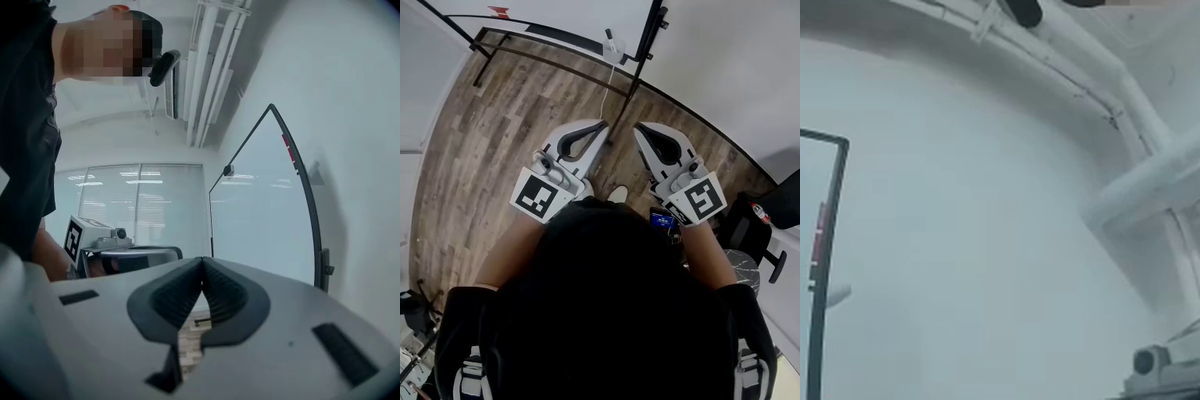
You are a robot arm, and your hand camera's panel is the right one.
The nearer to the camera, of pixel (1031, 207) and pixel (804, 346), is pixel (804, 346).
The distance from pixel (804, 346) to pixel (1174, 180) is 5 ft.
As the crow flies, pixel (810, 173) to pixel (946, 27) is 6 ft.
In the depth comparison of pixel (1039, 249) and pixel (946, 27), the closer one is pixel (1039, 249).
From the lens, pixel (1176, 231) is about 5 ft away.
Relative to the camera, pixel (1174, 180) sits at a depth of 4 ft.
